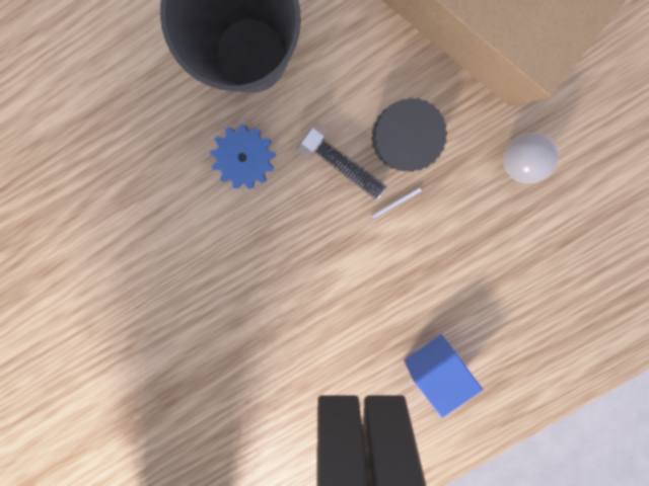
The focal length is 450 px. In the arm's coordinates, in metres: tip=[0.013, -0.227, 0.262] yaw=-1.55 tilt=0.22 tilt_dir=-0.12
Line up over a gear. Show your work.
Gear: at (233, 153)
Going straight down, the gripper lands at: (323, 236)
Offset right in the picture ~ -0.071 m
Offset up in the picture ~ 0.069 m
Picture right, in the arm's axes = (cos(yaw), sin(yaw)) = (cos(-1.55), sin(-1.55)) = (0.021, -1.000)
Picture up, in the arm's axes = (-sin(yaw), cos(yaw)) = (1.000, 0.021)
Move = offset right * picture right + offset up * picture up = -0.071 * (0.021, -1.000) + 0.069 * (1.000, 0.021) = (0.068, 0.072) m
Target = tip + move = (0.013, -0.227) + (0.068, 0.072) = (0.081, -0.155) m
Length of the move = sqrt(0.068**2 + 0.072**2) = 0.099 m
Already lined up (within 0.02 m)? 0.099 >= 0.02, so no
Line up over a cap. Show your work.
Cap: at (409, 135)
Going straight down, the gripper lands at: (323, 236)
Offset right in the picture ~ 0.066 m
Offset up in the picture ~ 0.084 m
Picture right, in the arm's axes = (cos(yaw), sin(yaw)) = (cos(-1.55), sin(-1.55)) = (0.021, -1.000)
Picture up, in the arm's axes = (-sin(yaw), cos(yaw)) = (1.000, 0.021)
Move = offset right * picture right + offset up * picture up = 0.066 * (0.021, -1.000) + 0.084 * (1.000, 0.021) = (0.085, -0.064) m
Target = tip + move = (0.013, -0.227) + (0.085, -0.064) = (0.098, -0.291) m
Length of the move = sqrt(0.085**2 + (-0.064)**2) = 0.106 m
Already lined up (within 0.02 m)? 0.106 >= 0.02, so no
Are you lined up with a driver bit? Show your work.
Driver bit: at (395, 203)
Going straight down, the gripper lands at: (323, 236)
Offset right in the picture ~ 0.061 m
Offset up in the picture ~ 0.030 m
Picture right, in the arm's axes = (cos(yaw), sin(yaw)) = (cos(-1.55), sin(-1.55)) = (0.021, -1.000)
Picture up, in the arm's axes = (-sin(yaw), cos(yaw)) = (1.000, 0.021)
Move = offset right * picture right + offset up * picture up = 0.061 * (0.021, -1.000) + 0.030 * (1.000, 0.021) = (0.031, -0.060) m
Target = tip + move = (0.013, -0.227) + (0.031, -0.060) = (0.044, -0.287) m
Length of the move = sqrt(0.031**2 + (-0.060)**2) = 0.068 m
Lined up (within 0.02 m)? 0.068 >= 0.02, so no
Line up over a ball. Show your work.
Ball: at (530, 157)
Going straight down, the gripper lands at: (323, 236)
Offset right in the picture ~ 0.155 m
Offset up in the picture ~ 0.067 m
Picture right, in the arm's axes = (cos(yaw), sin(yaw)) = (cos(-1.55), sin(-1.55)) = (0.021, -1.000)
Picture up, in the arm's axes = (-sin(yaw), cos(yaw)) = (1.000, 0.021)
Move = offset right * picture right + offset up * picture up = 0.155 * (0.021, -1.000) + 0.067 * (1.000, 0.021) = (0.070, -0.154) m
Target = tip + move = (0.013, -0.227) + (0.070, -0.154) = (0.083, -0.381) m
Length of the move = sqrt(0.070**2 + (-0.154)**2) = 0.169 m
Already lined up (within 0.02 m)? 0.169 >= 0.02, so no
